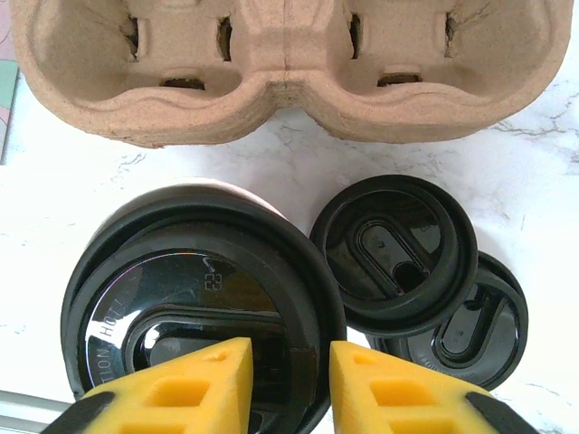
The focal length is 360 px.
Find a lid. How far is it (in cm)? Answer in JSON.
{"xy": [180, 289], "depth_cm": 9.9}
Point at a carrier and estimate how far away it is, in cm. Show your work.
Location: (280, 63)
Opposite edges: (23, 74), (555, 74)
Size in the image = 555 − 23 = 532 px
True size ≈ 20.5 cm
Distance from the camera = focal length × true size ÷ size in the image = 360 × 20.5 ÷ 532 = 13.9 cm
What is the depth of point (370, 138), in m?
0.163
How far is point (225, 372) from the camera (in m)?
0.071
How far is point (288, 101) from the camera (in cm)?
16.2
